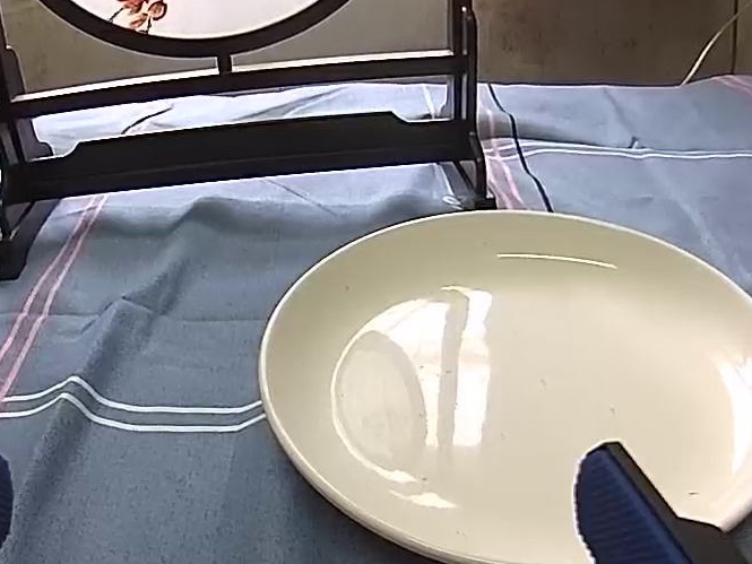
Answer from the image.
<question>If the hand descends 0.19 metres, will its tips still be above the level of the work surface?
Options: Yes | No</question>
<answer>No</answer>
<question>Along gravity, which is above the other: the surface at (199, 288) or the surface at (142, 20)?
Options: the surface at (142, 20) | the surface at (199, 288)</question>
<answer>the surface at (142, 20)</answer>
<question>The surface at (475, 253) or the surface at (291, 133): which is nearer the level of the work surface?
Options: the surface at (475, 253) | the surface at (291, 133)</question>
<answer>the surface at (475, 253)</answer>
